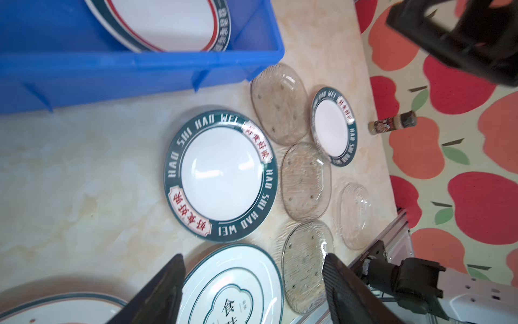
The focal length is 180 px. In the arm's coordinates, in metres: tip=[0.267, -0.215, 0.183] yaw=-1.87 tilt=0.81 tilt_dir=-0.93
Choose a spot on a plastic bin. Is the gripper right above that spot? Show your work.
Plastic bin: pixel (65, 64)
Spot straight below the gripper: (184, 219)
Gap right in the image ≈ -0.103 m
Gap up in the image ≈ 0.116 m
Image right, in the arm's axes = (cos(yaw), sin(yaw)) = (cos(-1.87), sin(-1.87)) = (-0.295, -0.956)
Image up, in the arm's axes = (-sin(yaw), cos(yaw)) = (0.956, -0.295)
Move = gap right · image right + gap up · image up = -0.103 · (-0.295, -0.956) + 0.116 · (0.956, -0.295) = (0.141, 0.064) m
New position = tip + move = (0.267, -0.215) + (0.141, 0.064) = (0.408, -0.151) m
Distance to move = √(0.141² + 0.064²) = 0.155 m
Lined up (within 0.02 m)? 0.155 ≥ 0.02, so no
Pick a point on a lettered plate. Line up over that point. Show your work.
Lettered plate: pixel (152, 25)
Spot straight below the gripper: (184, 219)
Gap right in the image ≈ -0.055 m
Gap up in the image ≈ 0.229 m
Image right, in the arm's axes = (cos(yaw), sin(yaw)) = (cos(-1.87), sin(-1.87)) = (-0.295, -0.956)
Image up, in the arm's axes = (-sin(yaw), cos(yaw)) = (0.956, -0.295)
Move = gap right · image right + gap up · image up = -0.055 · (-0.295, -0.956) + 0.229 · (0.956, -0.295) = (0.235, -0.015) m
New position = tip + move = (0.267, -0.215) + (0.235, -0.015) = (0.502, -0.230) m
Distance to move = √(0.235² + (-0.015)²) = 0.235 m
Lined up to begin with (within 0.02 m)? 0.235 ≥ 0.02, so no
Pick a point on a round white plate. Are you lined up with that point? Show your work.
Round white plate: pixel (78, 307)
Spot straight below the gripper: (184, 219)
Gap right in the image ≈ -0.095 m
Gap up in the image ≈ -0.072 m
Image right, in the arm's axes = (cos(yaw), sin(yaw)) = (cos(-1.87), sin(-1.87)) = (-0.295, -0.956)
Image up, in the arm's axes = (-sin(yaw), cos(yaw)) = (0.956, -0.295)
Move = gap right · image right + gap up · image up = -0.095 · (-0.295, -0.956) + (-0.072) · (0.956, -0.295) = (-0.041, 0.112) m
New position = tip + move = (0.267, -0.215) + (-0.041, 0.112) = (0.226, -0.103) m
Distance to move = √((-0.041)² + 0.112²) = 0.119 m
Lined up (within 0.02 m)? 0.119 ≥ 0.02, so no
